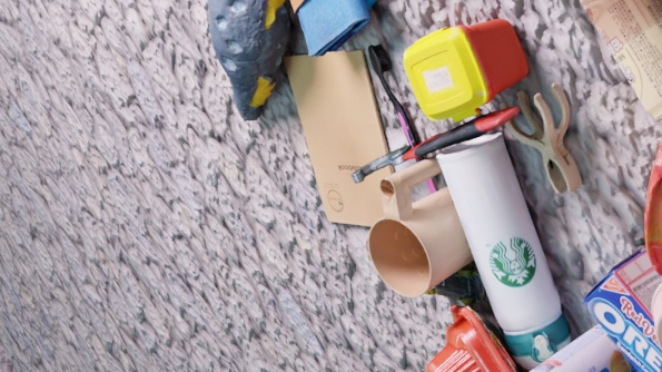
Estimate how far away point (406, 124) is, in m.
1.060
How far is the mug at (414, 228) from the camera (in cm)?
100.8
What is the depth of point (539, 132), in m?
0.883
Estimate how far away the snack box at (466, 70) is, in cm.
91.8
